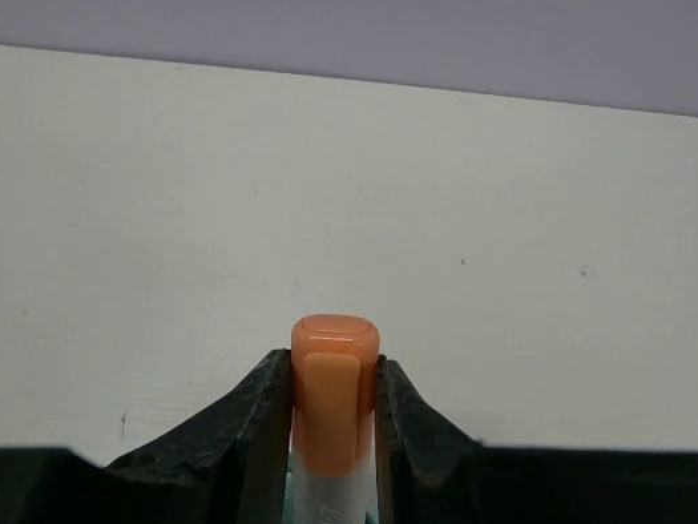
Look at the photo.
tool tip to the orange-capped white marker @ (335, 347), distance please The orange-capped white marker @ (335, 347) lies roughly 20 mm from the fingertips.
